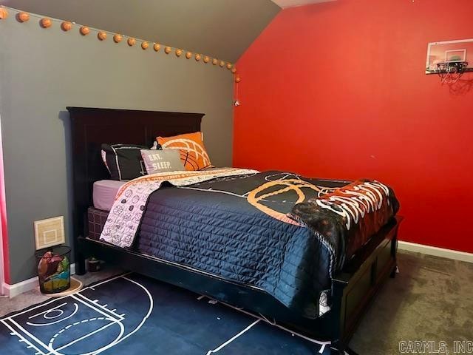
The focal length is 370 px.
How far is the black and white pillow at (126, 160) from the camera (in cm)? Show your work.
Opposite edges: (103, 161), (143, 161)
Actual size ≈ 30.3 cm
Size in the image = 143 - 103 = 40 px
Distance = focal length × actual size / size in the image = 370 × 30.3 / 40 = 280.3 cm
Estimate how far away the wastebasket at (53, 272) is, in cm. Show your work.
Opposite edges: (52, 247), (52, 294)
Actual size ≈ 31.2 cm
Size in the image = 294 - 247 = 47 px
Distance = focal length × actual size / size in the image = 370 × 31.2 / 47 = 245.6 cm
